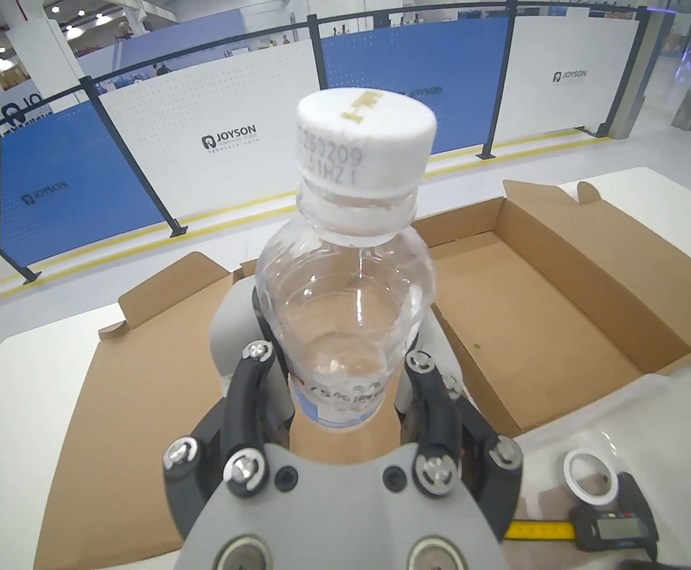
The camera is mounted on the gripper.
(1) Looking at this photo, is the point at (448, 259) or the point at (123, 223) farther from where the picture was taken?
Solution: The point at (123, 223).
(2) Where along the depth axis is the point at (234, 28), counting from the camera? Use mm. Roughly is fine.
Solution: 1633 millimeters.
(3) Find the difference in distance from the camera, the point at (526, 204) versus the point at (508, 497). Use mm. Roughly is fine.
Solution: 347 millimeters.
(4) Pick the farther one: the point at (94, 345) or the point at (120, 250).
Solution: The point at (120, 250).
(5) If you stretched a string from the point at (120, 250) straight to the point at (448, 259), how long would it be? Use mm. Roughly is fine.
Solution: 2681 millimeters.
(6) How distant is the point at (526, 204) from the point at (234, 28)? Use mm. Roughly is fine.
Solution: 2313 millimeters.
